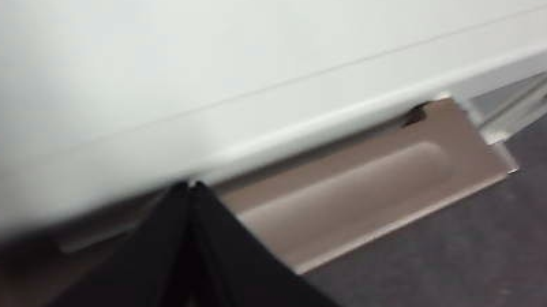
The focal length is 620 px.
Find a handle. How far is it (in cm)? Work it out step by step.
Position in the image: (358, 194)
Endpoints: (349, 140), (388, 232)
Span in the image = √((388 - 349)² + (232 - 140)²) = 100 px
Physical span ≈ 2.5 cm
Distance from the camera = focal length × physical span / span in the image = 620 × 2.5 / 100 = 15.5 cm
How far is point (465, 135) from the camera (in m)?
0.174
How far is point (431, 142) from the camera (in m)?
0.169
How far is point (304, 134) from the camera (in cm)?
14.6
